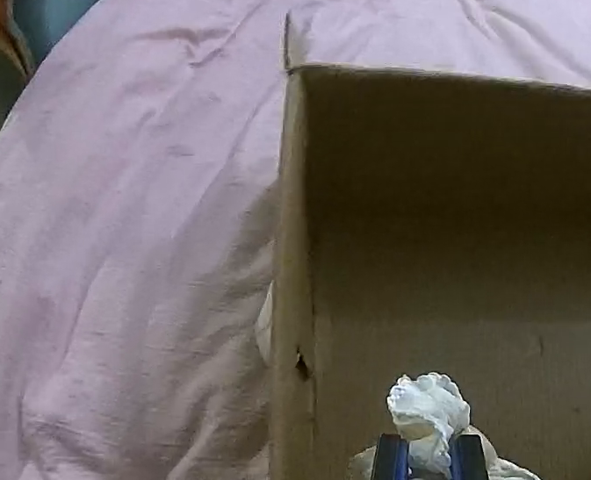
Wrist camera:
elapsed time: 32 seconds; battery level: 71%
Query: From the camera, how far is the pink bedcover at column 98, row 258?
Result: 31.8 cm
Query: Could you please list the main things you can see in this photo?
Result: I can see an open cardboard box, a crumpled white item, two gripper fingertips and a pink fabric surface.
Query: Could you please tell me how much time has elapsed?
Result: The elapsed time is 32 seconds.
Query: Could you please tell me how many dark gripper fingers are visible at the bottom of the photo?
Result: Two gripper fingers.
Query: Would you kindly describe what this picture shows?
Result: A gripper is holding a crumpled white, cloth-like item over an open brown cardboard box that rests on wrinkled pink fabric.
Query: I want to know how far pixel column 204, row 420 is from the camera.
Result: 25.3 cm
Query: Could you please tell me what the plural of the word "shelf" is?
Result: The plural of "shelf" is "shelves".
Query: distance from the pink bedcover at column 98, row 258 to pixel column 10, row 222?
Result: 6.6 cm
Query: is the white crumpled soft cloth at column 428, row 406 further away than 30 cm from cam
Reply YES or NO.
Result: NO
